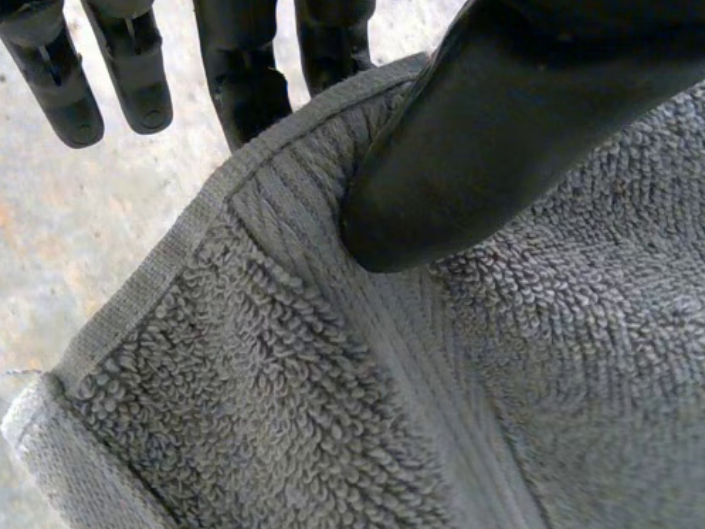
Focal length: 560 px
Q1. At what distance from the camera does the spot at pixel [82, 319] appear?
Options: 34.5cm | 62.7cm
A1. 62.7cm

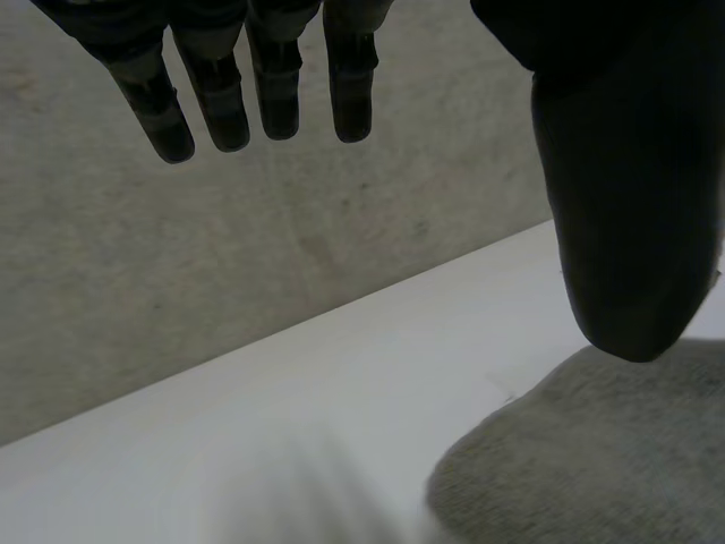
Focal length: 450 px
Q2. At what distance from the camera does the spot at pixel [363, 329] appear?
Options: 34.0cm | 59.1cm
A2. 59.1cm

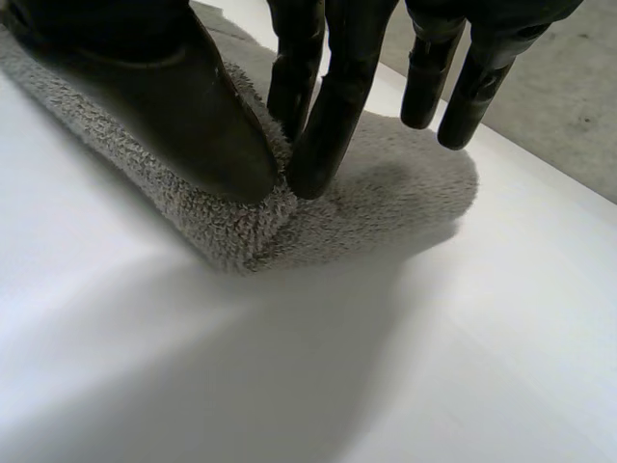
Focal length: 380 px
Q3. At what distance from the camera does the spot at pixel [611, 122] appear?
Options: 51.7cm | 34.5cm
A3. 51.7cm

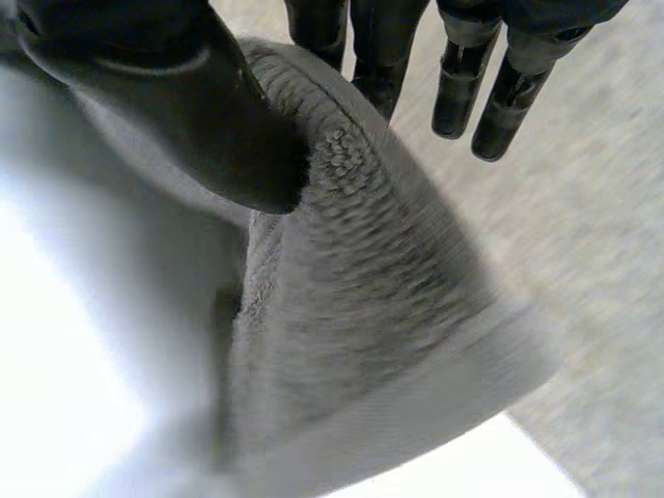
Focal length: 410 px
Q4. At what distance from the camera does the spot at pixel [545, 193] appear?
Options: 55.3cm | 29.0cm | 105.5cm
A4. 55.3cm

